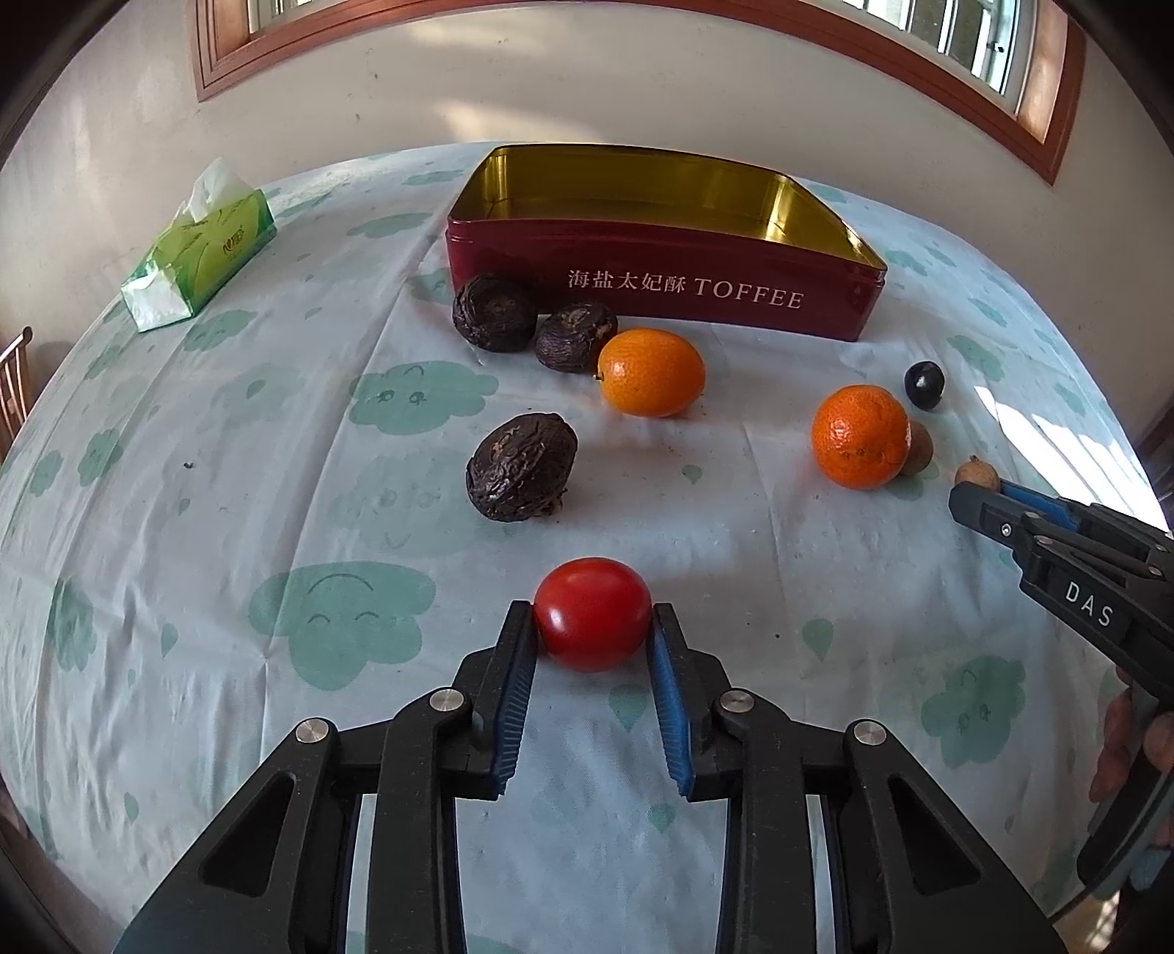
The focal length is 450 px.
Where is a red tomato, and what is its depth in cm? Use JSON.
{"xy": [593, 604], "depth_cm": 10.6}
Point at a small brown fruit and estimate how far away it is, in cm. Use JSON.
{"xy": [569, 343], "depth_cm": 17.4}
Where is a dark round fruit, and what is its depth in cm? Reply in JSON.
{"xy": [495, 312], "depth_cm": 18.0}
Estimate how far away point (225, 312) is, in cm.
22.3
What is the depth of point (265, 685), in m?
0.109
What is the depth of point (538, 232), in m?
0.175
